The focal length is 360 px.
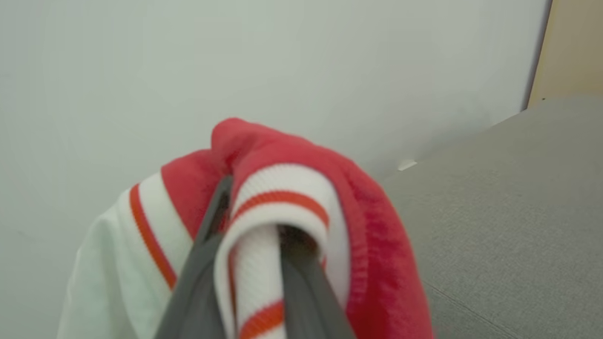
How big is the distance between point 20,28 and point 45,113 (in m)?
0.12

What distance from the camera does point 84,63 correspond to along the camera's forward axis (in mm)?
494

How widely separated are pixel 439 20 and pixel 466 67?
25.6 centimetres

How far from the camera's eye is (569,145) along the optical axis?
2.579 feet

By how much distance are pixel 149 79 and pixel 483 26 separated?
1.07 meters

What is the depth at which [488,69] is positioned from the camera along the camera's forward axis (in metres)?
1.33

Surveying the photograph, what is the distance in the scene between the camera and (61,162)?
1.698ft

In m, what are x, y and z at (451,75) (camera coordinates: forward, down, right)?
(1.189, -0.293, 0.457)

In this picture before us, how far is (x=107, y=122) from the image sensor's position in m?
0.55

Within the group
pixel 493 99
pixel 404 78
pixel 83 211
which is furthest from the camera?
pixel 493 99

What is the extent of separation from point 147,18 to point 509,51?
130.9 centimetres

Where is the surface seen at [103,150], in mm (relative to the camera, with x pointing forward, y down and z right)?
(557, -32, -326)

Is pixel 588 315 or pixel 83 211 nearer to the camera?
pixel 588 315

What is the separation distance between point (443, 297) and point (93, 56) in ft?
1.97

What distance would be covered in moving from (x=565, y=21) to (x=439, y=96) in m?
0.51

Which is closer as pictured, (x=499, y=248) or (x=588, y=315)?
(x=588, y=315)

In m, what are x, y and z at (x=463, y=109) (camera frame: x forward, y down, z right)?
(1.317, -0.206, 0.542)

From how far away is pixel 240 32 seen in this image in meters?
0.65

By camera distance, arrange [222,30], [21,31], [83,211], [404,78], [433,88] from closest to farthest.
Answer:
[21,31] < [83,211] < [222,30] < [404,78] < [433,88]

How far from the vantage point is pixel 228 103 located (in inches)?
27.15

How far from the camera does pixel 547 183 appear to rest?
66.6 centimetres

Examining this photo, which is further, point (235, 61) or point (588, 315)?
point (235, 61)

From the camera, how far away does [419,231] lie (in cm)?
58.5
